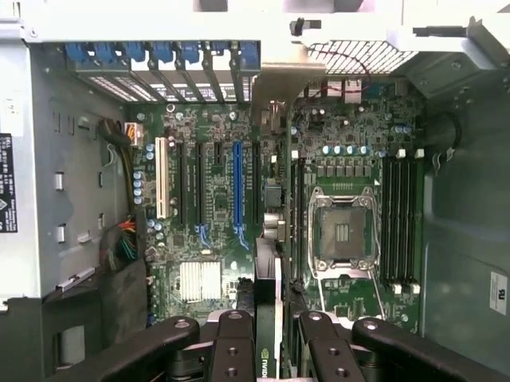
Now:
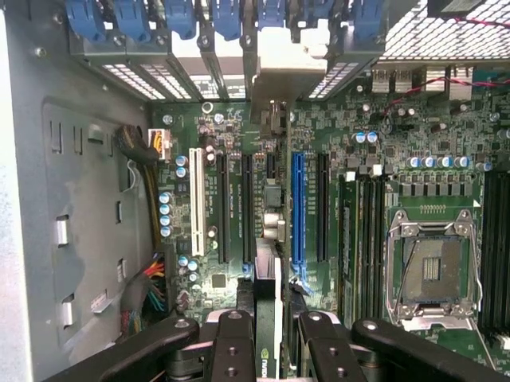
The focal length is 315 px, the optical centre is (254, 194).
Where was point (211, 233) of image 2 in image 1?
[172, 202]
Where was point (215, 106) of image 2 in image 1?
[176, 107]
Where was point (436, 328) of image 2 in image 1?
[346, 279]
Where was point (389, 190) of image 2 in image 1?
[308, 171]
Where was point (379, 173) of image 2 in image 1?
[296, 157]
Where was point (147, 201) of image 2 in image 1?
[124, 177]
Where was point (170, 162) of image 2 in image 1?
[143, 148]
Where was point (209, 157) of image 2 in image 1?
[171, 145]
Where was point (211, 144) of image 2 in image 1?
[173, 135]
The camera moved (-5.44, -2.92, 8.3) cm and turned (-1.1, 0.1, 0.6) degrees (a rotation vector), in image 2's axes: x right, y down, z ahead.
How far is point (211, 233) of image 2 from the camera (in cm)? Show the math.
Same point in image 1: (172, 202)
Lens distortion: small
Corrected for the turn = (172, 202) rotated by (1.1, -0.1, -0.6) degrees = (171, 197)
Shift in x = 171 - 211 = -40 px
Pixels from centre = 171 - 254 = -83 px
Depth = (focal length * move right - pixels from centre * move ahead) / shift = (315 * (-5.44) - (-83) * 8.3) / (-40) = (-1713.6 - (-688.9)) / (-40) = -1024.7 / (-40) = 25.6 cm
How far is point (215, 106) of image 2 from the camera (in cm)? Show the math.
Same point in image 1: (176, 107)
Lens distortion: small
Corrected for the turn = (176, 107) rotated by (1.1, -0.1, -0.6) degrees = (174, 101)
Shift in x = 174 - 215 = -41 px
Pixels from centre = 174 - 254 = -80 px
Depth = (focal length * move right - pixels from centre * move ahead) / shift = (315 * (-5.44) - (-80) * 8.3) / (-41) = (-1713.6 - (-664)) / (-41) = -1049.6 / (-41) = 25.6 cm
